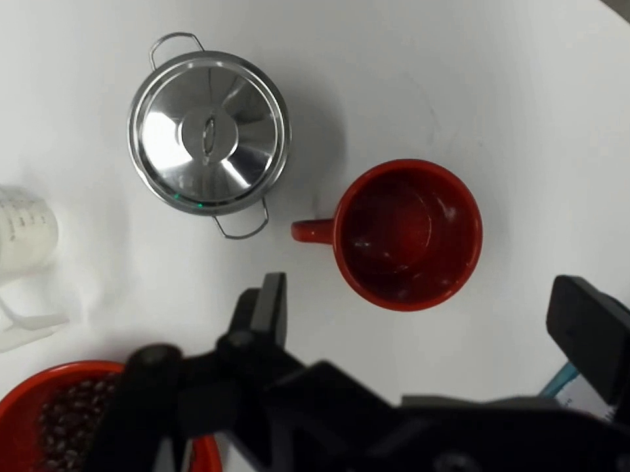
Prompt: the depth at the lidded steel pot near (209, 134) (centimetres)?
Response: approx. 29.4 cm

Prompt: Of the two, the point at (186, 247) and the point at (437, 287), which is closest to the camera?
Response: the point at (437, 287)

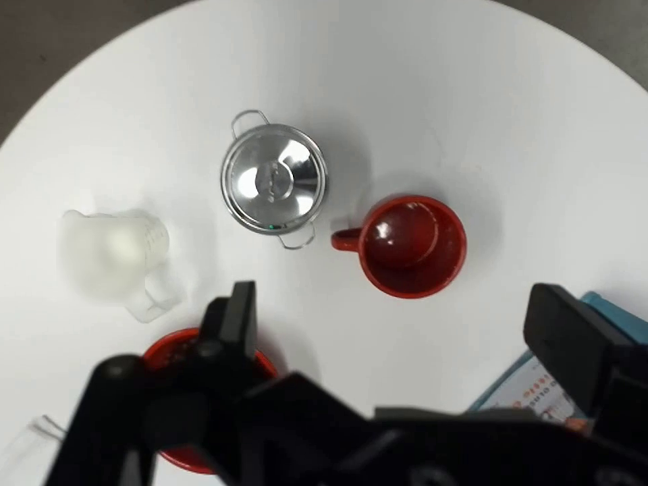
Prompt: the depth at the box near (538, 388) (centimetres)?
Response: approx. 46.6 cm

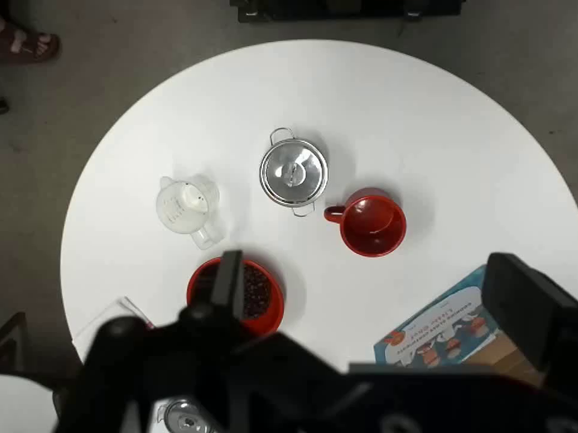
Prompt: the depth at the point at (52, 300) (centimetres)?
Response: approx. 185.5 cm

